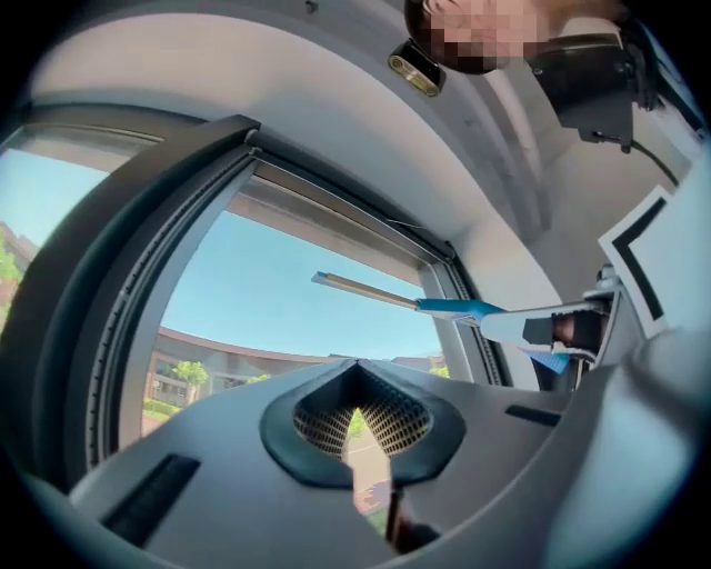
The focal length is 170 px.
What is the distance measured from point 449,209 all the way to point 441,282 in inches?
12.05

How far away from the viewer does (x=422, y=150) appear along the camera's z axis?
0.416 metres

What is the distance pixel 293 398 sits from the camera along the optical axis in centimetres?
6.0

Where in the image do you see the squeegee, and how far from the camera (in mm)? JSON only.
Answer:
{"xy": [444, 307], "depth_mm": 183}

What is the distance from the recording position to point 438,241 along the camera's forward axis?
63.5 centimetres

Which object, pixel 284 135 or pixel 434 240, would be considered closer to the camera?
pixel 284 135

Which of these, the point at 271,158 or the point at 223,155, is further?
the point at 271,158

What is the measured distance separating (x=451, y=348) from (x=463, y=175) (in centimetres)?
63.7

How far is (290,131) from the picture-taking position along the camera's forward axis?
1.167ft

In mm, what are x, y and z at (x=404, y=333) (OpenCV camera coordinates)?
(177, 199, 584)

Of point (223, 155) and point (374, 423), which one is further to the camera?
point (223, 155)

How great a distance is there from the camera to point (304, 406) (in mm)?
61

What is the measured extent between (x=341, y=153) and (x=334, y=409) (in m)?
0.563

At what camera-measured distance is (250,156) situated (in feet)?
0.952

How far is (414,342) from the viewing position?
1.955ft

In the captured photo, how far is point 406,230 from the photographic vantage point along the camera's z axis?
1.733 feet

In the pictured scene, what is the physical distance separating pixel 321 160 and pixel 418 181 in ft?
1.055

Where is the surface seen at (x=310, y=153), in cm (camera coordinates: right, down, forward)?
(-13.5, -37.0, 41.6)
